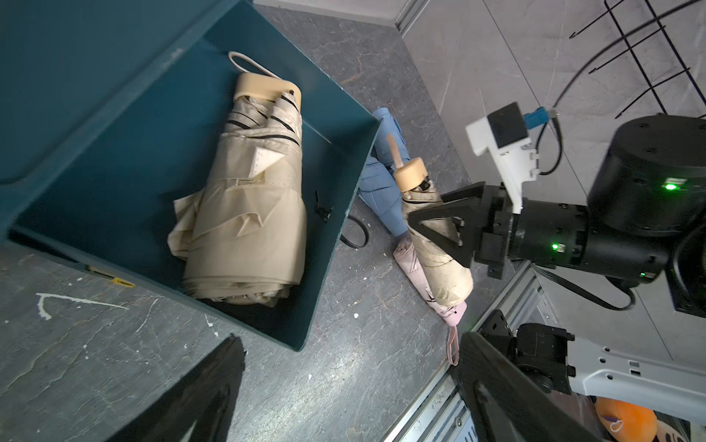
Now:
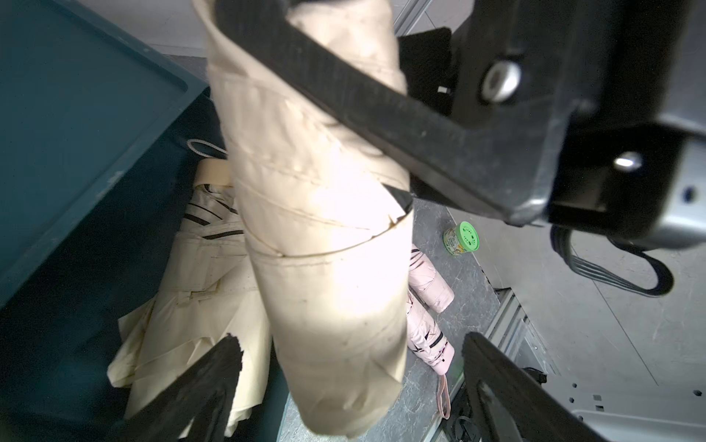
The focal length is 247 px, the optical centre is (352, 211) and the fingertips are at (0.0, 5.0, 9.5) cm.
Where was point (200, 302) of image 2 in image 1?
[246, 188]
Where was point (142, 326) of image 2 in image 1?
[195, 209]
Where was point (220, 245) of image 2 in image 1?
[263, 144]
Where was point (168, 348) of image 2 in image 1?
[220, 221]
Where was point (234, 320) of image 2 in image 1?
[277, 208]
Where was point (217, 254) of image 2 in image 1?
[261, 151]
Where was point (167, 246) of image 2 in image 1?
[210, 146]
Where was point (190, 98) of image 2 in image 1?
[232, 2]
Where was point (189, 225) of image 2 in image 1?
[233, 128]
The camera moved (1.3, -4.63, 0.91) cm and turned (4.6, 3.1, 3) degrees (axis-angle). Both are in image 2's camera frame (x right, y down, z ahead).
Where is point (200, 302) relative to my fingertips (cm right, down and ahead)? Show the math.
Same point in image 1: (246, 188)
Lens distortion: small, but non-square pixels can throw off triangulation
Depth ≈ 14.2 cm
Right of the camera ≈ -8.7 cm
Down from the camera ≈ 4.9 cm
Offset = (right, down, depth) − fingertips = (-8.7, 4.9, 14.2) − (0.0, 5.0, 9.5) = (-8.7, -0.1, 4.7) cm
Would closing now pinch that exact spot? no
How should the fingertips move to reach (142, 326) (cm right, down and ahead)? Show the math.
Same point in image 1: (195, 209)
Lens distortion: small, but non-square pixels can throw off triangulation
Depth ≈ 14.6 cm
Right of the camera ≈ -12.4 cm
Down from the camera ≈ 6.4 cm
Offset = (right, down, depth) − fingertips = (-12.4, 6.4, 14.6) − (0.0, 5.0, 9.5) = (-12.4, 1.4, 5.1) cm
Would closing now pinch that exact spot? no
